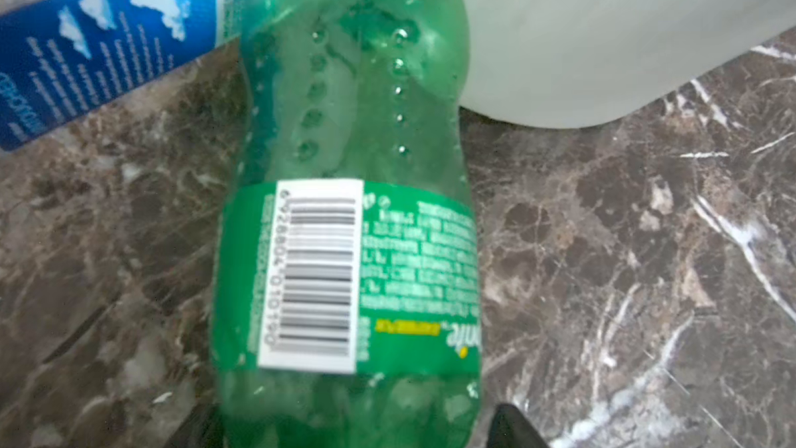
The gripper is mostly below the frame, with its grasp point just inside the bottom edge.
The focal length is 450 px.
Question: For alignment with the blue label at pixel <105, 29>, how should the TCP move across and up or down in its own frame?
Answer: Left: 5.6 centimetres, up: 6.9 centimetres

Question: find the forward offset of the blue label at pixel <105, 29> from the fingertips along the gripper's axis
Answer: 4.6 centimetres

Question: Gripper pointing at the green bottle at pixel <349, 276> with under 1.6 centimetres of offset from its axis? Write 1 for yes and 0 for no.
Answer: 0

